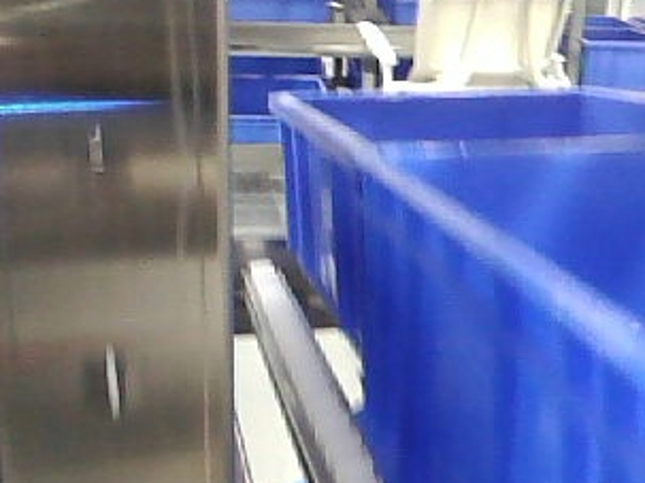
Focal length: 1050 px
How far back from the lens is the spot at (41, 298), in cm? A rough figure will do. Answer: Roughly 22 centimetres from the viewpoint.
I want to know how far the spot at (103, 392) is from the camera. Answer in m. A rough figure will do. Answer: Maybe 0.23 metres.
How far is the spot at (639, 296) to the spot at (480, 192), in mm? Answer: About 130 millimetres, straight-line.
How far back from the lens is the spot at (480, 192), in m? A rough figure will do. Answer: Maybe 0.61 metres.
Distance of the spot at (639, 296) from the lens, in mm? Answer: About 649 millimetres from the camera.
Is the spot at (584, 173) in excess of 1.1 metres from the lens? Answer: No.
